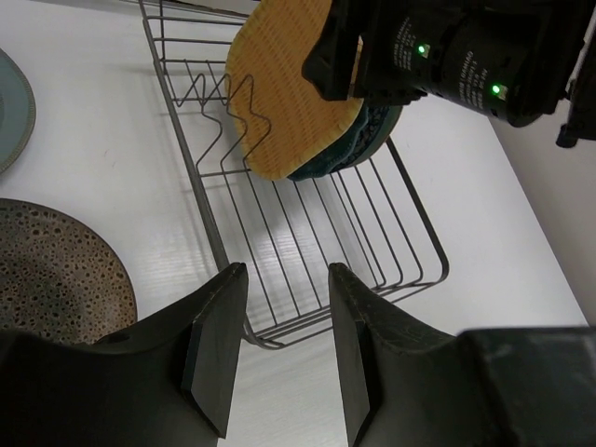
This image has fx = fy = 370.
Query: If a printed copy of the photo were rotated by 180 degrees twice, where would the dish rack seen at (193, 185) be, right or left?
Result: left
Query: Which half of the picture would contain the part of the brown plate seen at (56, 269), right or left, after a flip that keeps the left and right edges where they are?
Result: left
